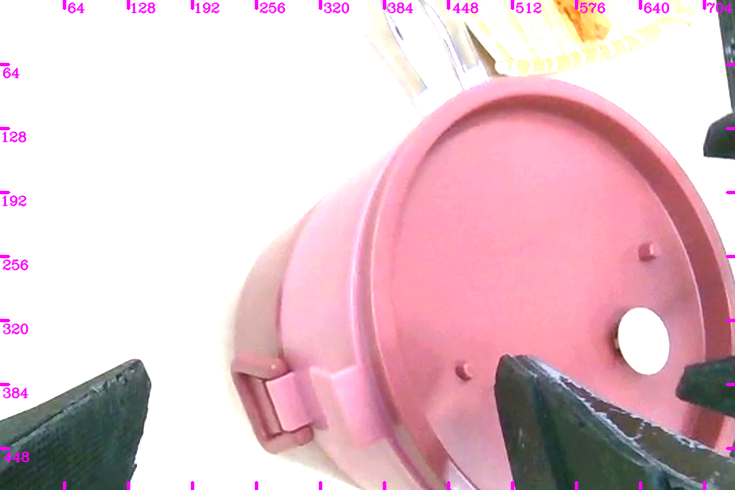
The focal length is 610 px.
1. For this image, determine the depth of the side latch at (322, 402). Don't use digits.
six inches
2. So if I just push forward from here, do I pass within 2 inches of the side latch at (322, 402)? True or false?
true
